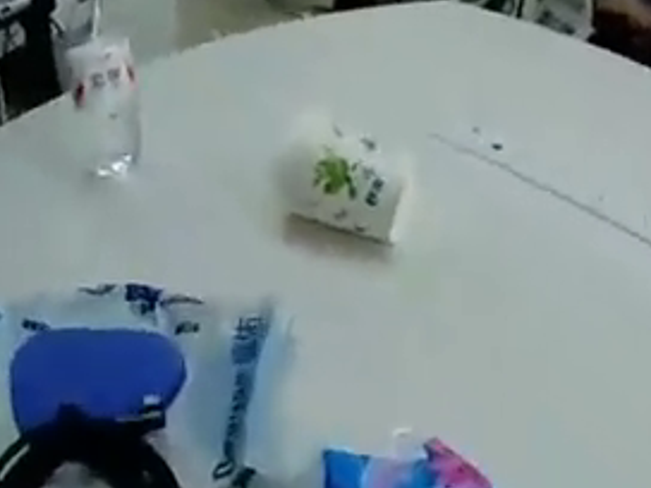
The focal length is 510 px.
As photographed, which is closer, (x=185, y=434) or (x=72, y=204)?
(x=185, y=434)

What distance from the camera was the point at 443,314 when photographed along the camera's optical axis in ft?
0.908

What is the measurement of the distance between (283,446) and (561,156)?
0.368 m

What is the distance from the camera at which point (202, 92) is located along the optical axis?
1.854 feet

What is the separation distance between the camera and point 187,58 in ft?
2.244

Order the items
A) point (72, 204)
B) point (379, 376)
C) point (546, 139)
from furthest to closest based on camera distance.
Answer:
1. point (546, 139)
2. point (72, 204)
3. point (379, 376)

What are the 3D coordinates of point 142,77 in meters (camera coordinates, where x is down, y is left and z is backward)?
(-0.226, 0.259, -0.631)

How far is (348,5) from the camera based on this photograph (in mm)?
3555

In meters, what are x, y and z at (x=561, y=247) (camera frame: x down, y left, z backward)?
(0.000, -0.163, -0.326)

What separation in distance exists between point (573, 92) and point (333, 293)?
0.492 m

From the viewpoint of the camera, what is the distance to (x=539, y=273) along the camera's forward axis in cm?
30.3

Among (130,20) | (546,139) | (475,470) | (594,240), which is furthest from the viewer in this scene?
(130,20)

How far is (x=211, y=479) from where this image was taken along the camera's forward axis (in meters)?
0.192

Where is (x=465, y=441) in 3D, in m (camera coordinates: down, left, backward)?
(0.090, -0.062, -0.211)

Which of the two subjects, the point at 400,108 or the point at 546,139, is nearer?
the point at 546,139

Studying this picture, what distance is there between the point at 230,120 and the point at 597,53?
2.297ft

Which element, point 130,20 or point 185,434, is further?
point 130,20

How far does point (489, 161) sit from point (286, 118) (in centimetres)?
20.2

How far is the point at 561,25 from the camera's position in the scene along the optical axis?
2.206 metres

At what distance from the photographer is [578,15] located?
2064mm

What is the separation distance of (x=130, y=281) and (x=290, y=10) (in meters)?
4.415

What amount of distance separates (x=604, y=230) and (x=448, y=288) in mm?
151

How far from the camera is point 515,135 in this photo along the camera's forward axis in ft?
1.530
